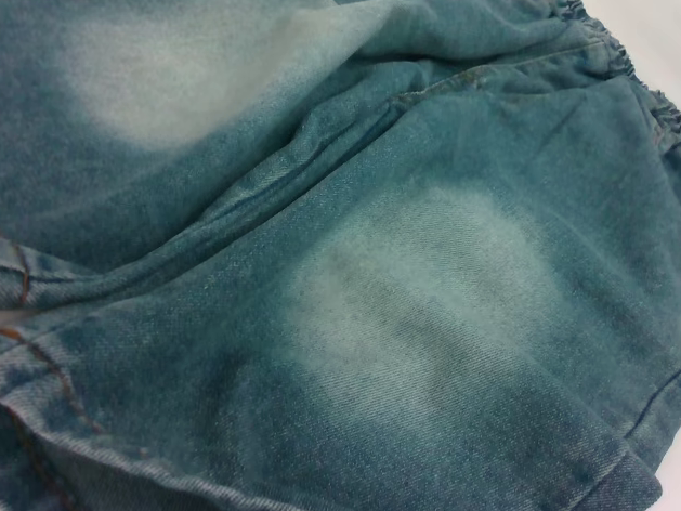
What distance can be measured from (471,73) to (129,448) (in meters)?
0.296

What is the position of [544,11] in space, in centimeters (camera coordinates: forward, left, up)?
(47.5, -14.5, 17.4)

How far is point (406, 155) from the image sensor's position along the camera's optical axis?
0.999 feet

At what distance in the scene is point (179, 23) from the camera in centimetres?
31.1

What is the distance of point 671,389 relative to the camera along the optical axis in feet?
1.038

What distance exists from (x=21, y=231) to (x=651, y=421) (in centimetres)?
26.9

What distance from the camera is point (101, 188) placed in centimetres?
23.7

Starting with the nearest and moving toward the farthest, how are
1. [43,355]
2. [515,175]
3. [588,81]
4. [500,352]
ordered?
1. [43,355]
2. [500,352]
3. [515,175]
4. [588,81]

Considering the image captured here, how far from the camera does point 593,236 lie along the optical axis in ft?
1.170

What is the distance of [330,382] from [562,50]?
31.9cm

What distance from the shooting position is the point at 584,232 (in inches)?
14.01

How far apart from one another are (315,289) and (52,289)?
0.326 feet

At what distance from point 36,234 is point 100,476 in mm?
81

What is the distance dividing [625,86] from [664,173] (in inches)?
3.02

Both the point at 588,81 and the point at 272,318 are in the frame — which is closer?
the point at 272,318

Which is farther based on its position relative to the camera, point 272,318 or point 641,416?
point 641,416

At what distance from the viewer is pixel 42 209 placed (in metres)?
0.224

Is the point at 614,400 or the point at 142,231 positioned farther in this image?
the point at 614,400

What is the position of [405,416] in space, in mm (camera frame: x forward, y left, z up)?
(241, -24, -59)

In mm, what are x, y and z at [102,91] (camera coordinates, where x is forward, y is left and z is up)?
(267, 96, 66)

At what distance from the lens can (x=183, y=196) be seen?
241mm

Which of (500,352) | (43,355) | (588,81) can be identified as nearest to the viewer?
(43,355)

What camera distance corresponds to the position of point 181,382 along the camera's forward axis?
20.7 centimetres
